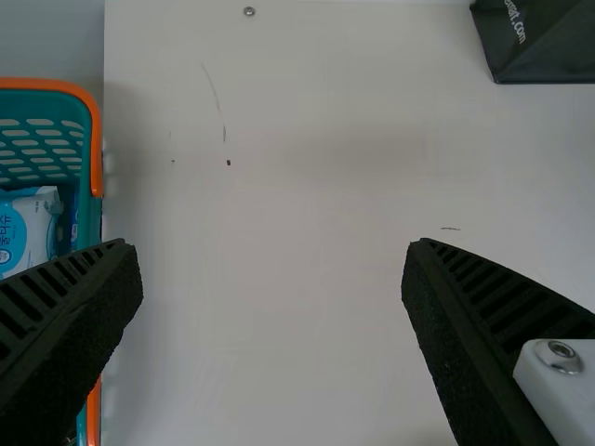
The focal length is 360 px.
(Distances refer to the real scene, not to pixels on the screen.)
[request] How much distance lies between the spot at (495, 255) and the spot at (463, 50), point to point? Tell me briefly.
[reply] I'd say 27.9 cm.
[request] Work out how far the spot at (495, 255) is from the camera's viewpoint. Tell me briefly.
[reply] Its depth is about 40.6 cm.
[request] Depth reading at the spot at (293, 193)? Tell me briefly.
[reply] Somewhere near 39.2 cm.
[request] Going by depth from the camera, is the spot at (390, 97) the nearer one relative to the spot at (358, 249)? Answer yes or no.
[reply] No.
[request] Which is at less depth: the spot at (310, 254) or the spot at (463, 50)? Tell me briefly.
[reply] The spot at (310, 254), by the look of it.
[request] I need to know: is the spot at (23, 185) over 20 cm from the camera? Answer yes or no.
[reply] Yes.
